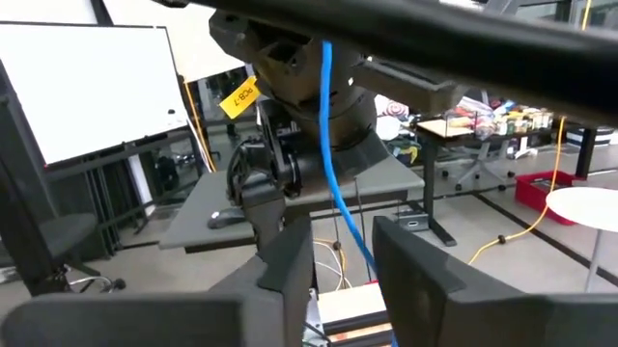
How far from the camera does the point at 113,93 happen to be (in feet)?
7.92

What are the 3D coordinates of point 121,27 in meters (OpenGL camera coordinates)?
(-1.526, 1.159, -2.425)

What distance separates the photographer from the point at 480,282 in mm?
61

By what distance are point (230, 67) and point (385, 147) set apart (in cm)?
324.4

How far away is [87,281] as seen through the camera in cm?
209.7

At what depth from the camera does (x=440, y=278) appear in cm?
6.3

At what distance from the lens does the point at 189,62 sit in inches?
116.90

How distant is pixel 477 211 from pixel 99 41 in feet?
10.83

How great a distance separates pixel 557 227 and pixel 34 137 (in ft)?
12.12

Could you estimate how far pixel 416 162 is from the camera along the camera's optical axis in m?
3.03

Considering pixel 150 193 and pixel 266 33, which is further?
pixel 150 193

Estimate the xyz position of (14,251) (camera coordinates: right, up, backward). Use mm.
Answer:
(-456, -117, -469)

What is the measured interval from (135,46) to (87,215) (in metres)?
1.47

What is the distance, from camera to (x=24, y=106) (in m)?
1.97

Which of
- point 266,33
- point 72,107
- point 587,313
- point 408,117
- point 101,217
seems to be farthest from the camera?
point 408,117

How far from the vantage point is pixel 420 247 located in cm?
7.7

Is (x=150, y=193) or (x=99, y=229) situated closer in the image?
(x=99, y=229)
